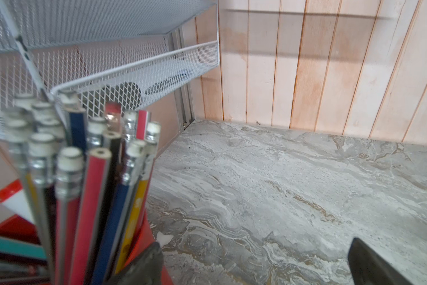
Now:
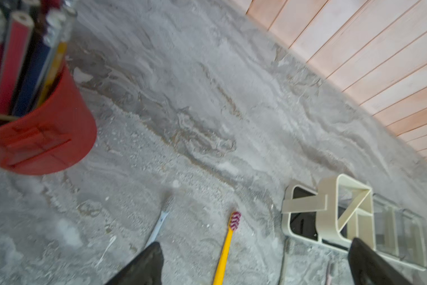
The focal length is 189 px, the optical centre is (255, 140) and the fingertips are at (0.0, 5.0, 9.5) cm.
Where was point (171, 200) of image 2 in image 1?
out of view
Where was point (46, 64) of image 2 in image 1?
[125, 213]
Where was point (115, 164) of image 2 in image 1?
out of view
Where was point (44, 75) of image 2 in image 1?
[121, 231]
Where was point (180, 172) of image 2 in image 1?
out of view
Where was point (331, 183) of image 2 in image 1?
out of view
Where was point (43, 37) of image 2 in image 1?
[122, 175]
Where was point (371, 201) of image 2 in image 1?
out of view
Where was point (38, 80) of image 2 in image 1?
[115, 238]
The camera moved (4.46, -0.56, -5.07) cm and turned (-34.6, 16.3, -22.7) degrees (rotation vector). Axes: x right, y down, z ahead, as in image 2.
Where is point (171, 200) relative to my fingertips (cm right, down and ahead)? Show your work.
Same point in image 1: out of view, so can't triangulate
Depth ~ 25.1 cm
Right of the camera ~ -11.2 cm
Down from the camera ~ 7.5 cm
From the fingertips = (right, down, depth) - fingertips = (-11.2, 7.5, 25.1) - (0.0, 5.0, 9.5) = (-11.2, 2.5, 15.6) cm
Between the fingers? no
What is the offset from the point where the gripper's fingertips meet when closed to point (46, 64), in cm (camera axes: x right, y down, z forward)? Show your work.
Same point in image 1: (125, 213)
Lens distortion: small, but non-square pixels can throw off triangulation
Depth ~ 11.8 cm
Right of the camera ~ -13.1 cm
Down from the camera ~ -4.5 cm
From the fingertips = (right, down, depth) - fingertips = (-13.1, -4.5, 11.8) - (0.0, 5.0, 9.5) = (-13.1, -9.5, 2.3) cm
Between the fingers? no
